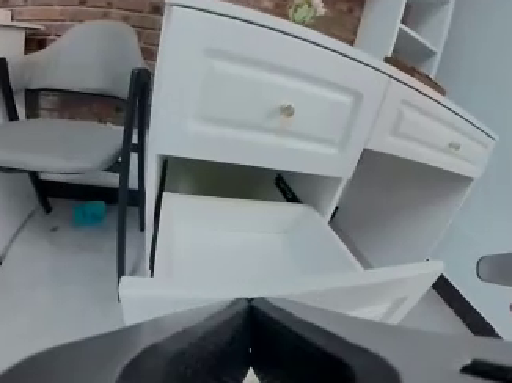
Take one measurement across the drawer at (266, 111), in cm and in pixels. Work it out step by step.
Actual span ≈ 21.3 cm
Endpoints: (259, 165), (278, 33)
Span in the image = √((278 − 259)² + (165 − 33)²) = 133 px
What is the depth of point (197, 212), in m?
0.48
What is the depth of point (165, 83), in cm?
31.6
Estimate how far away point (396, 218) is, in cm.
95.4
